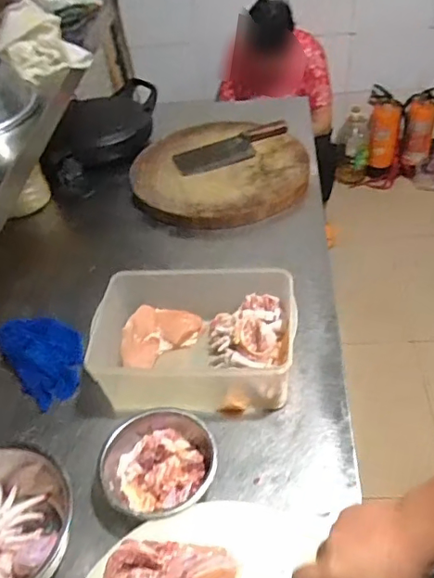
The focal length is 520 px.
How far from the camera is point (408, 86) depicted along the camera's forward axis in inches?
95.15

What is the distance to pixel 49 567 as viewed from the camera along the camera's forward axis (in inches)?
24.60

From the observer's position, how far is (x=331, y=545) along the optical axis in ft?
1.519

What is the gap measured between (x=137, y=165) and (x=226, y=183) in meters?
0.220

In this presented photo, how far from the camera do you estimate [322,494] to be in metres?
0.692

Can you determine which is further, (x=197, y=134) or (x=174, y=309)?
(x=197, y=134)

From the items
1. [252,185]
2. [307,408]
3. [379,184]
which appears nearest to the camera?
[307,408]

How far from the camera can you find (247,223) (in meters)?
1.141

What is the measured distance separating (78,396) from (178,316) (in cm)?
21.5

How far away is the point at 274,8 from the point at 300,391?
1.709 metres

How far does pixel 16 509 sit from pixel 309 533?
40.9 cm

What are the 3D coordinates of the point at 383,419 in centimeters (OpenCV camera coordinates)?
(60.4, 47.7, 179.3)

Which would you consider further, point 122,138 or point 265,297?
point 122,138

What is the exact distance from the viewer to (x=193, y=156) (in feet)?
4.291

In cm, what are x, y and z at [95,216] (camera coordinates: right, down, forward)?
(-27.6, -15.8, 123.7)

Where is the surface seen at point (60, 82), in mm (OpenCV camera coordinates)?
(-316, -416, 1141)

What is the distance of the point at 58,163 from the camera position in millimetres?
1310

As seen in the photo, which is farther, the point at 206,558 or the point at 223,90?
the point at 223,90

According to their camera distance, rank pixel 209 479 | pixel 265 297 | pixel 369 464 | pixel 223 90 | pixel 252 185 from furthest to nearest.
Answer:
pixel 223 90 → pixel 369 464 → pixel 252 185 → pixel 265 297 → pixel 209 479

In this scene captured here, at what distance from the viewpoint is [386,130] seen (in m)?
2.405

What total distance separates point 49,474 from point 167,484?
0.165 metres

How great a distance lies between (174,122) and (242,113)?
184 mm

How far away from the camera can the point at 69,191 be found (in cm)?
133.0
